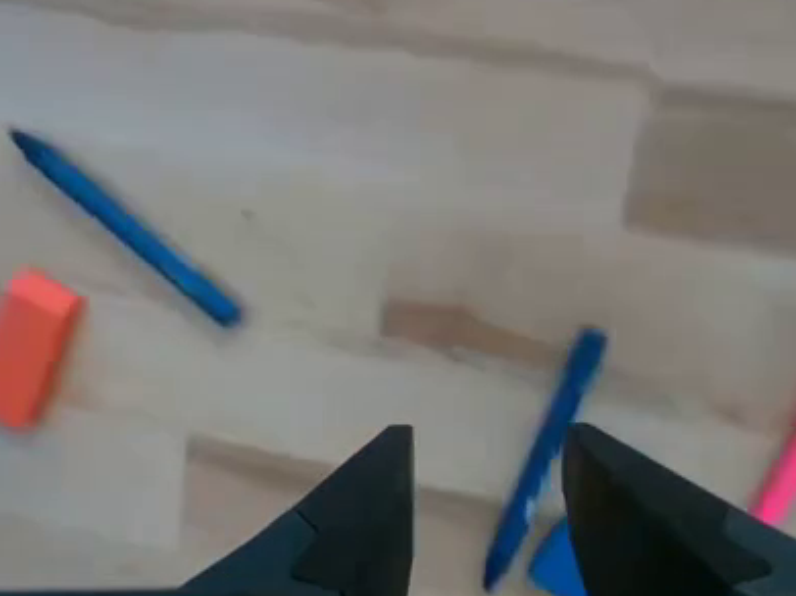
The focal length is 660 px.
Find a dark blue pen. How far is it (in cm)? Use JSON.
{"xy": [41, 154], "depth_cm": 20.0}
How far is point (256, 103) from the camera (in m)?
0.19
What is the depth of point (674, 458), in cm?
19.7
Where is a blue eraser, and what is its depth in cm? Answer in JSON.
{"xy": [554, 570], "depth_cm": 20.3}
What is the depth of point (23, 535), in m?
0.23
